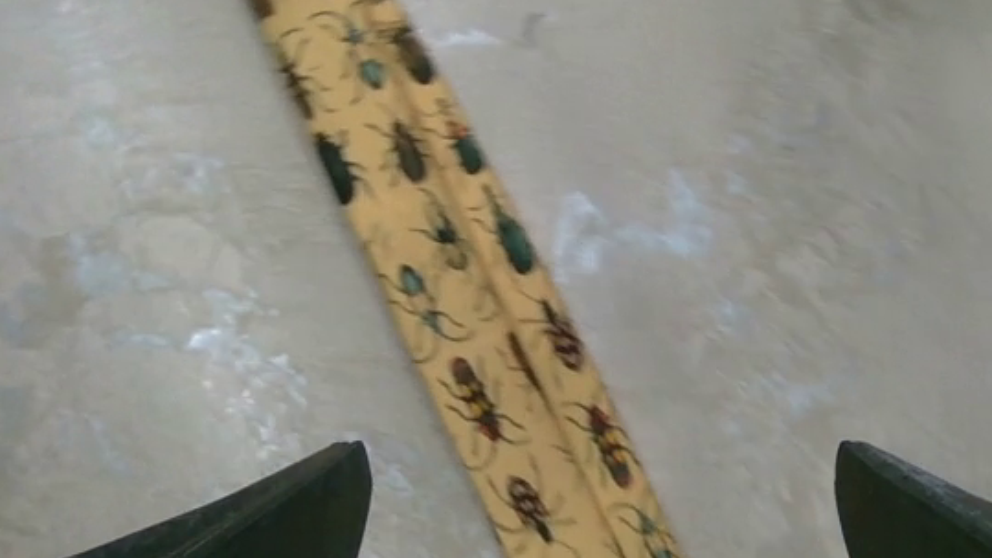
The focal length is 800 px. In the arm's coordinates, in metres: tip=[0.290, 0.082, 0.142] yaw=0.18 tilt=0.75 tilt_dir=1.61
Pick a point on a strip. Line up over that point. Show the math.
Strip: at (498, 353)
Going straight down, the gripper lands at: (550, 359)
Gap right in the image ~ -0.019 m
Gap up in the image ~ 0.003 m
Image right, in the arm's axes = (cos(yaw), sin(yaw)) = (cos(0.18), sin(0.18)) = (0.984, 0.179)
Image up, in the arm's axes = (-sin(yaw), cos(yaw)) = (-0.179, 0.984)
Move = gap right * image right + gap up * image up = -0.019 * (0.984, 0.179) + 0.003 * (-0.179, 0.984) = (-0.019, 0.000) m
Goal = tip + move = (0.290, 0.082) + (-0.019, 0.000) = (0.271, 0.082) m
Distance to move = sqrt((-0.019)**2 + 0.000**2) = 0.019 m
Lined up before moving (within 0.02 m)? 0.019 < 0.02, so yes
